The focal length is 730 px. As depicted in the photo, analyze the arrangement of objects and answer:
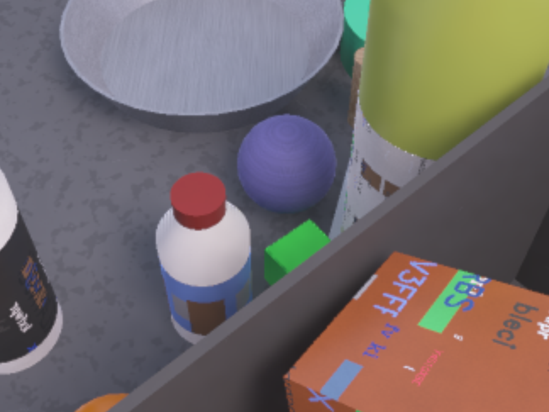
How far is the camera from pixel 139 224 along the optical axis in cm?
53.5

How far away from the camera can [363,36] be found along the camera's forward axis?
590 millimetres

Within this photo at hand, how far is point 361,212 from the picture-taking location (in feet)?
1.430

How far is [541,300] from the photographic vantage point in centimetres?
25.1

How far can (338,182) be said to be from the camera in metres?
0.560

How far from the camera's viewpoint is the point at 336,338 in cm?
25.0

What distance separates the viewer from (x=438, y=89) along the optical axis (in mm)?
332

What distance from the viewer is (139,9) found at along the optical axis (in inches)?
26.87

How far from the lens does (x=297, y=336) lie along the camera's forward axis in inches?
11.09
